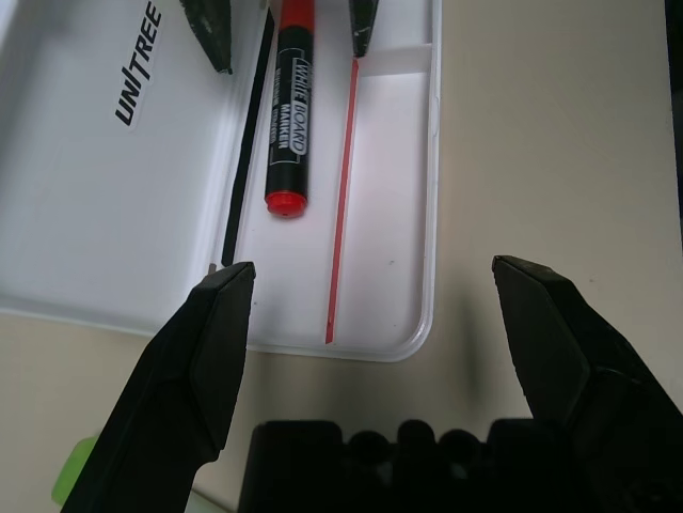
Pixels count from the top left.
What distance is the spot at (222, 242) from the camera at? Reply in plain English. That's 17.4 centimetres.
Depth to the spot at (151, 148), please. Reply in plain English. Somewhere near 15.5 centimetres.
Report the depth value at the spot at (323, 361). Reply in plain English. I'd estimate 16.4 centimetres.
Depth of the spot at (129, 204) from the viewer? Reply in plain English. Around 14.6 centimetres.
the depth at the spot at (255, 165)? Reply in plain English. The spot at (255, 165) sits about 19.4 centimetres away.
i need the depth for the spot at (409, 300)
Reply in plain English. It's roughly 16.3 centimetres from the lens.
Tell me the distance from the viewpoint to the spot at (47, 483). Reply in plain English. About 16.5 centimetres.
